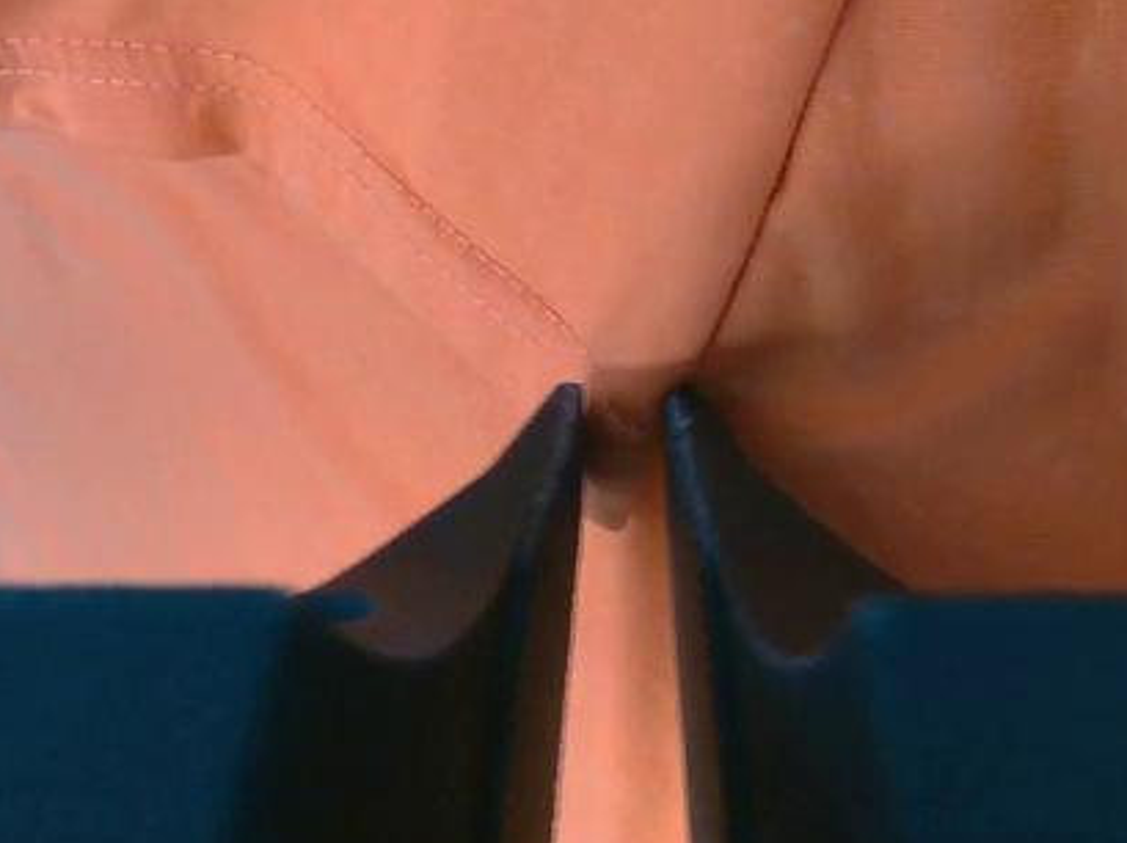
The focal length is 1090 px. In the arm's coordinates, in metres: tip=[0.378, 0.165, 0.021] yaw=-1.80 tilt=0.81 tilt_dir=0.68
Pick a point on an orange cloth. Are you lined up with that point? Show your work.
Orange cloth: at (941, 26)
Going straight down, the gripper lands at: (651, 392)
Offset right in the picture ~ 0.037 m
Offset up in the picture ~ 0.055 m
Picture right, in the arm's axes = (cos(yaw), sin(yaw)) = (cos(-1.80), sin(-1.80)) = (-0.227, -0.974)
Picture up, in the arm's axes = (-sin(yaw), cos(yaw)) = (0.974, -0.227)
Move = offset right * picture right + offset up * picture up = 0.037 * (-0.227, -0.974) + 0.055 * (0.974, -0.227) = (0.045, -0.049) m
New position = tip + move = (0.378, 0.165) + (0.045, -0.049) = (0.423, 0.116) m
Length of the move = sqrt(0.045**2 + (-0.049)**2) = 0.067 m
Lined up (within 0.02 m)? 0.067 >= 0.02, so no
